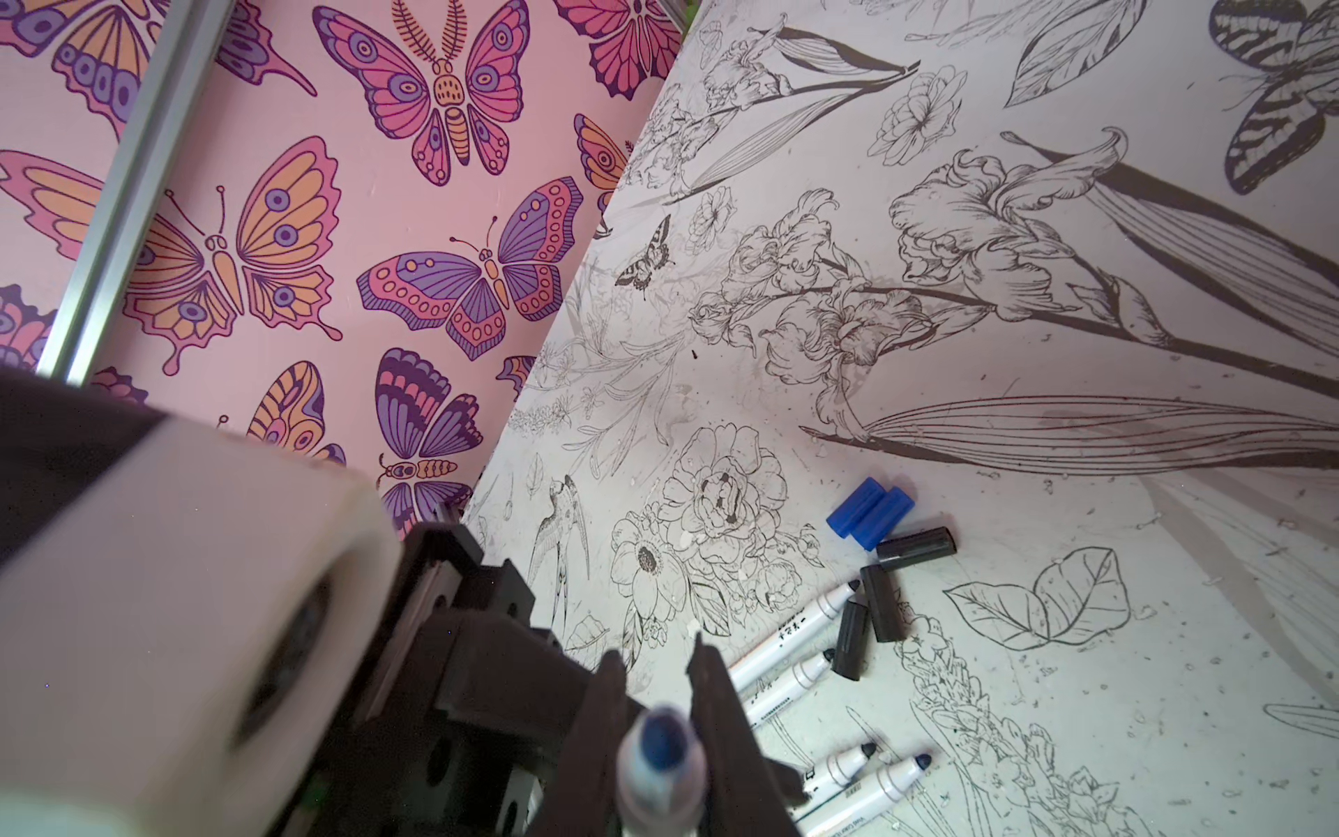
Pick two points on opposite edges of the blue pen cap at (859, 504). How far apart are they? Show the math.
Actual size ~ 3.4 cm
Endpoints: (834, 530), (879, 485)
Apparent size = sqrt((879 - 834)**2 + (530 - 485)**2) = 64 px
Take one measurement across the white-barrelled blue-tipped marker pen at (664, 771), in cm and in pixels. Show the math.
Actual size ~ 1.3 cm
Endpoints: (616, 771), (707, 771)
Apparent size = 707 - 616 = 91 px
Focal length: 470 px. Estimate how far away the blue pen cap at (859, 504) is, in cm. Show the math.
Depth = focal length * actual size / apparent size = 470 * 3.4 / 64 = 25.0 cm
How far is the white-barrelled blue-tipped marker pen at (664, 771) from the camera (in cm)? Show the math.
Depth = focal length * actual size / apparent size = 470 * 1.3 / 91 = 6.7 cm
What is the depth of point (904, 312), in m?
0.284
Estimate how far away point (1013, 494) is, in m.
0.222
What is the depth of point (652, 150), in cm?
55.3
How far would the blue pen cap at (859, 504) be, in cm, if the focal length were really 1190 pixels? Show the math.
Depth = focal length * actual size / apparent size = 1190 * 3.4 / 64 = 63.2 cm
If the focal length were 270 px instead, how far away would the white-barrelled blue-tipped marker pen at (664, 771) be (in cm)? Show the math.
Depth = focal length * actual size / apparent size = 270 * 1.3 / 91 = 3.9 cm
